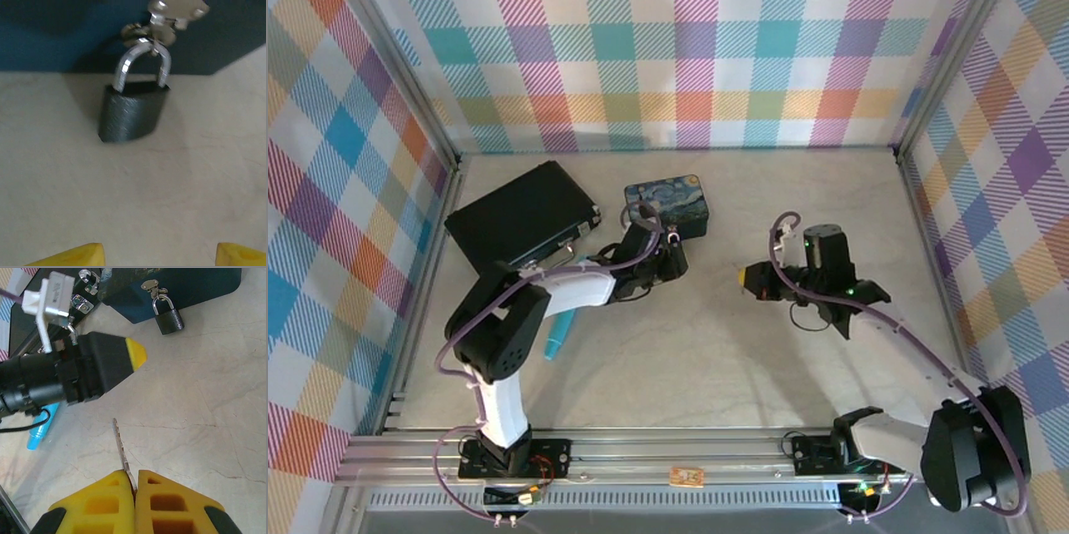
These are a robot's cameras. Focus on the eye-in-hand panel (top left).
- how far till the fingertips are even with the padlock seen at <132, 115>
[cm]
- Approximately 4.7 cm.
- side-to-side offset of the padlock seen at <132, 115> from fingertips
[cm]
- Left by 1.2 cm.
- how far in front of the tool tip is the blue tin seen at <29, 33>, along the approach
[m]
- Approximately 0.029 m.
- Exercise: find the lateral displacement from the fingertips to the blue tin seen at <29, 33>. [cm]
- Left by 4.4 cm.
